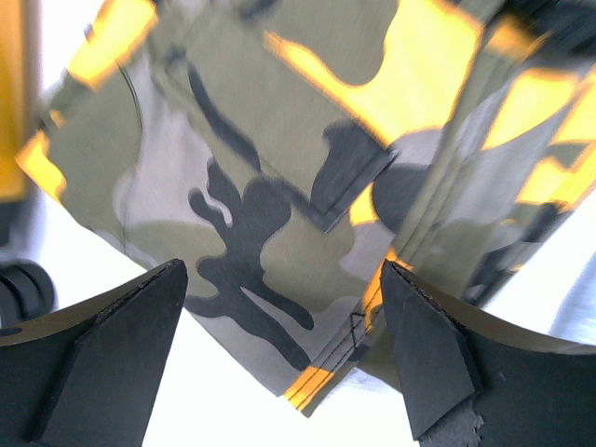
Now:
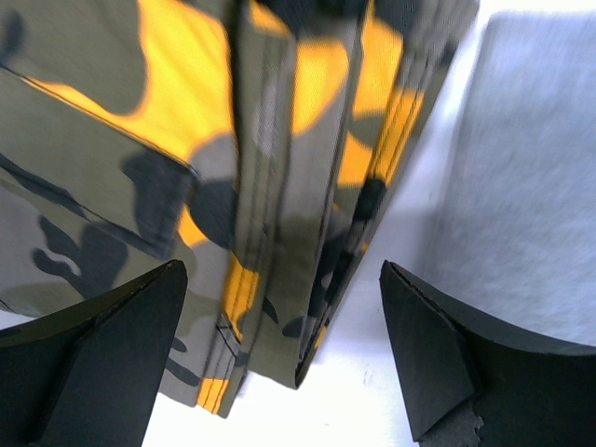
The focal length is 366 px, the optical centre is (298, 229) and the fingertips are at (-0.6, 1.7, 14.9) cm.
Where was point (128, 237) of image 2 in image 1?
[298, 200]
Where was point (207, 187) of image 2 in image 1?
[400, 172]
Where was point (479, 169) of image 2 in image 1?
out of view
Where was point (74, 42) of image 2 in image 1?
[328, 13]
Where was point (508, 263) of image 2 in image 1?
out of view
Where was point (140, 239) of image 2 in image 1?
[309, 205]
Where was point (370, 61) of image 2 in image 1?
out of view
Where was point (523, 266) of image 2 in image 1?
out of view
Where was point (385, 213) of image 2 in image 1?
[547, 240]
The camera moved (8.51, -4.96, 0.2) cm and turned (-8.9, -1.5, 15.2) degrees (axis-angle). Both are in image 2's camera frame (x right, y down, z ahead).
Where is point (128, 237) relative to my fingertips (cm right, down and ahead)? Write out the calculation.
Match in image 1: (298, 200)
Lens distortion: small
Without the rotation = (298, 200) rotated by (8.9, 1.5, -15.2) degrees = (292, 142)
Disparity in x = 292 − 128 = 164 px
Pixels from centre = 292 − 298 = -6 px
Depth = (focal length × move right − pixels from centre × move ahead) / disparity = (366 × 8.51 − (-6) × 0.2) / 164 = (3114.66 − (-1.2)) / 164 = 3115.86 / 164 = 19.0 cm
Right of the camera = (x − centre x) × depth / focal length = (128 − 298) × 19.0 / 366 = -8.8 cm
Down from the camera = (y − centre y) × depth / focal length = (237 − 229) × 19.0 / 366 = 0.4 cm
From the fingertips = (right, down, depth) − fingertips = (-8.8, 0.4, 19.0) − (-0.6, 1.7, 14.9) = (-8.2, -1.3, 4.1) cm
Between the fingers? no
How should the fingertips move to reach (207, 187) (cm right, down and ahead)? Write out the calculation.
Match in image 1: (400, 172)
Lens distortion: small
Without the rotation = (400, 172) rotated by (8.9, 1.5, -15.2) degrees = (388, 84)
Disparity in x = 388 − 207 = 181 px
Pixels from centre = 388 − 298 = 90 px
Depth = (focal length × move right − pixels from centre × move ahead) / disparity = (366 × 8.51 − 90 × 0.2) / 181 = (3114.66 − 18) / 181 = 3096.66 / 181 = 17.1 cm
Right of the camera = (x − centre x) × depth / focal length = (207 − 298) × 17.1 / 366 = -4.3 cm
Down from the camera = (y − centre y) × depth / focal length = (187 − 229) × 17.1 / 366 = -2.0 cm
From the fingertips = (right, down, depth) − fingertips = (-4.3, -2.0, 17.1) − (-0.6, 1.7, 14.9) = (-3.7, -3.7, 2.2) cm
Between the fingers? no
